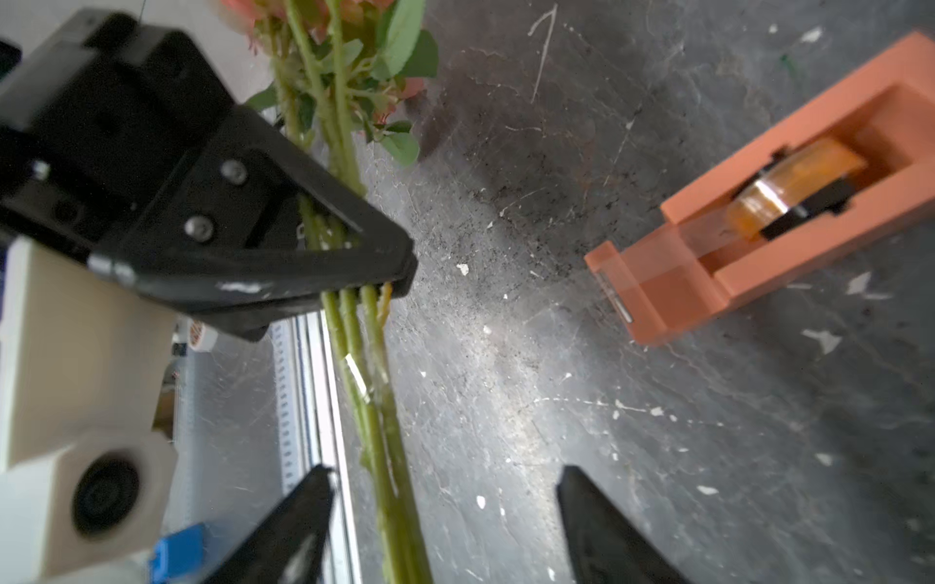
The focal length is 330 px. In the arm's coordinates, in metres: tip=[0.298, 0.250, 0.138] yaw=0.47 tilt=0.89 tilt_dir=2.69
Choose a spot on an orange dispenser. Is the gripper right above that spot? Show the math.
Orange dispenser: pixel (839, 167)
Where the gripper would land: (579, 422)
Gap right in the picture ≈ 0.102 m
Gap up in the picture ≈ 0.088 m
Picture right, in the arm's axes = (cos(yaw), sin(yaw)) = (cos(0.47), sin(0.47)) = (0.892, 0.453)
Picture up, in the arm's axes = (-sin(yaw), cos(yaw)) = (-0.453, 0.892)
Move = gap right × picture right + gap up × picture up = 0.102 × (0.892, 0.453) + 0.088 × (-0.453, 0.892) = (0.051, 0.125) m
Target = tip + move = (0.298, 0.250) + (0.051, 0.125) = (0.349, 0.375) m
Distance to move = √(0.051² + 0.125²) = 0.135 m
Lined up (within 0.02 m)? 0.135 ≥ 0.02, so no
